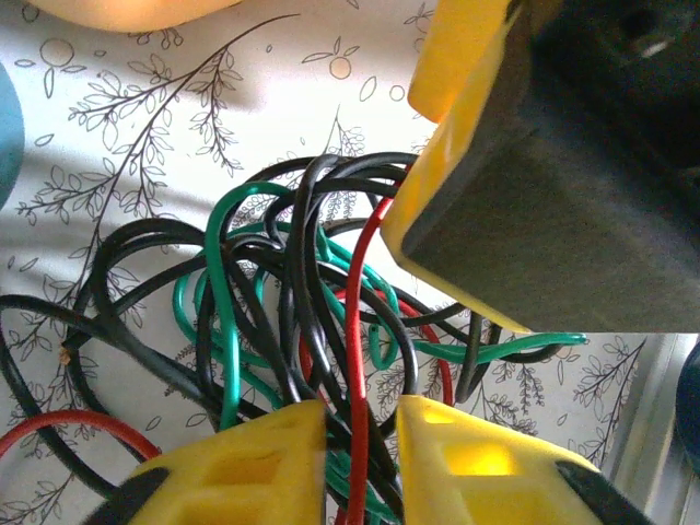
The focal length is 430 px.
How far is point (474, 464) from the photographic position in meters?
0.073

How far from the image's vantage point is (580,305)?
0.072 metres

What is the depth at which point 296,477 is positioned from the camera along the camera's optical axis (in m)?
0.062

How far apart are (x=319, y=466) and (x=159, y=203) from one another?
0.323 feet

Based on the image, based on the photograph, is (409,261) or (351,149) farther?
(351,149)

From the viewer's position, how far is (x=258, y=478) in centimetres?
6.9

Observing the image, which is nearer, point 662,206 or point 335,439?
point 662,206

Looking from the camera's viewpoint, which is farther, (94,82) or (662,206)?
(94,82)

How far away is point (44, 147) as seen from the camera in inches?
4.96

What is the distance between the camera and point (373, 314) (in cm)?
14.0

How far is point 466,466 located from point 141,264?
0.353 feet

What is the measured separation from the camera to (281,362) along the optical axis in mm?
93

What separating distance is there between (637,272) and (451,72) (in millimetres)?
85

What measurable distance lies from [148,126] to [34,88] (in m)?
0.033

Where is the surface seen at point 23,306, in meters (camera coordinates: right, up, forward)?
(-0.086, -0.011, 0.110)

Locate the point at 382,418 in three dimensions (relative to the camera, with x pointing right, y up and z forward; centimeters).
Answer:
(1.0, -5.3, 14.5)

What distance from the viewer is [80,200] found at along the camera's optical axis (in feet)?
0.417

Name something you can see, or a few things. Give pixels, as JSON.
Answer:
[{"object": "cables", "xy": [273, 273]}]
